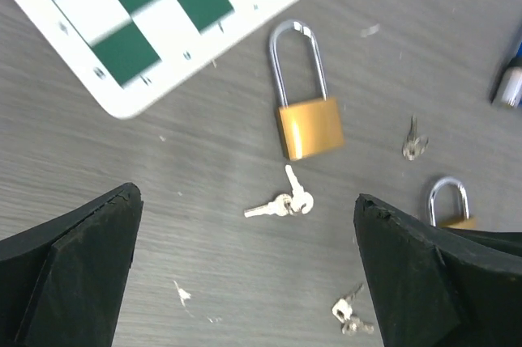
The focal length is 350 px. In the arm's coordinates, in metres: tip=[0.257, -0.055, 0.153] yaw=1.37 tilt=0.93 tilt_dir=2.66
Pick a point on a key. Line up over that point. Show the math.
Key: at (277, 209)
Where the gripper would land: (189, 181)
Offset right in the picture ≈ 0.078 m
Offset up in the picture ≈ -0.025 m
Picture right, in the arm's axes = (cos(yaw), sin(yaw)) = (cos(1.37), sin(1.37)) = (0.199, 0.980)
Picture up, in the arm's axes = (-sin(yaw), cos(yaw)) = (-0.980, 0.199)
Move = offset right × picture right + offset up × picture up = 0.078 × (0.199, 0.980) + (-0.025) × (-0.980, 0.199) = (0.040, 0.071) m
Target = tip + move = (0.257, -0.055) + (0.040, 0.071) = (0.297, 0.016) m
Distance to move = √(0.040² + 0.071²) = 0.081 m
Already lined up (within 0.02 m)? 0.081 ≥ 0.02, so no
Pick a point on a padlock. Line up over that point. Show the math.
Padlock: at (310, 124)
Where the gripper would land: (189, 181)
Offset right in the picture ≈ 0.099 m
Offset up in the picture ≈ 0.048 m
Picture right, in the arm's axes = (cos(yaw), sin(yaw)) = (cos(1.37), sin(1.37)) = (0.199, 0.980)
Picture up, in the arm's axes = (-sin(yaw), cos(yaw)) = (-0.980, 0.199)
Move = offset right × picture right + offset up × picture up = 0.099 × (0.199, 0.980) + 0.048 × (-0.980, 0.199) = (-0.027, 0.107) m
Target = tip + move = (0.257, -0.055) + (-0.027, 0.107) = (0.230, 0.052) m
Distance to move = √((-0.027)² + 0.107²) = 0.110 m
Already lined up (within 0.02 m)? 0.110 ≥ 0.02, so no
